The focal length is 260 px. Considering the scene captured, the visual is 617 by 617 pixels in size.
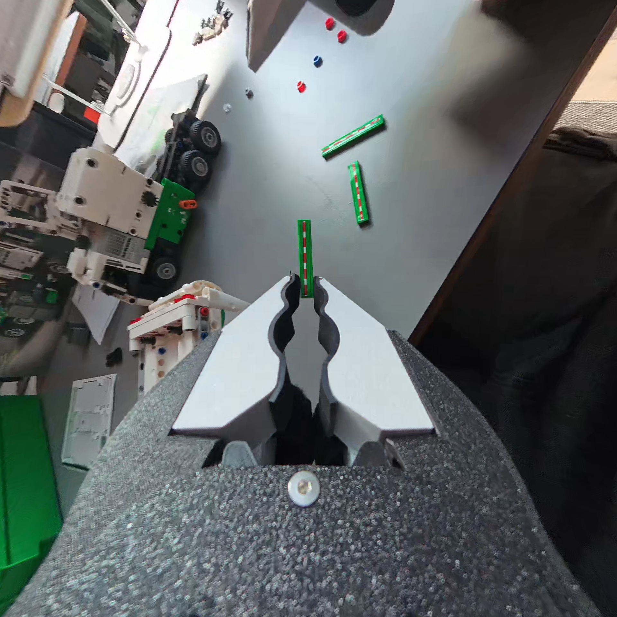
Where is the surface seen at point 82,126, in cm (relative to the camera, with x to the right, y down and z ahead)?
(-93.9, -75.6, 107.6)

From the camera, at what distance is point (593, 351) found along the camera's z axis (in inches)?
5.67

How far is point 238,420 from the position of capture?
0.215 ft

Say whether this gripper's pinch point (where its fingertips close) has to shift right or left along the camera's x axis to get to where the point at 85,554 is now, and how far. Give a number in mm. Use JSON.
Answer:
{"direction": "left", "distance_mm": 38}

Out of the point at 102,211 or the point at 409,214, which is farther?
the point at 102,211

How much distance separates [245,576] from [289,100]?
30.3 centimetres

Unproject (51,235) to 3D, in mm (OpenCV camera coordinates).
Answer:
(-406, -115, 410)

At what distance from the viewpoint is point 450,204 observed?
0.146 m

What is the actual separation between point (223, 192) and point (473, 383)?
0.326 meters

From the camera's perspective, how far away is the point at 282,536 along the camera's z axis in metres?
0.044

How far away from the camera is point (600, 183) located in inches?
8.12

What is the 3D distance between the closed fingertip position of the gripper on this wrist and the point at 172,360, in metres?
0.111

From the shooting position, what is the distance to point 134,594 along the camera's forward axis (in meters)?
0.038

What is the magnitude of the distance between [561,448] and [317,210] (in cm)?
22.1

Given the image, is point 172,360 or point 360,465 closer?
point 360,465

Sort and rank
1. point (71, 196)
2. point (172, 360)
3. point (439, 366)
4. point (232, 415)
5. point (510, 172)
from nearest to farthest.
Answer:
point (232, 415) → point (510, 172) → point (172, 360) → point (71, 196) → point (439, 366)

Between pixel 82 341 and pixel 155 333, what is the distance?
1.001 ft

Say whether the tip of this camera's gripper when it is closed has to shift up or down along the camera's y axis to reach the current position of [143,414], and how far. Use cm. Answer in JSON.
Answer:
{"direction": "down", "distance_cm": 4.2}

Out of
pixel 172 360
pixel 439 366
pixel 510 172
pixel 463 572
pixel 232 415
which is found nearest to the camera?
pixel 463 572

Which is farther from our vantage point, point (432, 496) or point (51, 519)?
point (51, 519)

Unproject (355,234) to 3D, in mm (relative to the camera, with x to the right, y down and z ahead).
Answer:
(32, -50, 176)

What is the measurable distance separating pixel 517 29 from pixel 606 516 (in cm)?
26.6

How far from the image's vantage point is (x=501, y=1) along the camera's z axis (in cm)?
14.9

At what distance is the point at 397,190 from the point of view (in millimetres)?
165

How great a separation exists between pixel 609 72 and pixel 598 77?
0.020 m

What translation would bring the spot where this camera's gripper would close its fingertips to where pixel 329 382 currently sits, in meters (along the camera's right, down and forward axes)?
(0.006, 0.036, -0.076)

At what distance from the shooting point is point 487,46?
0.490 feet
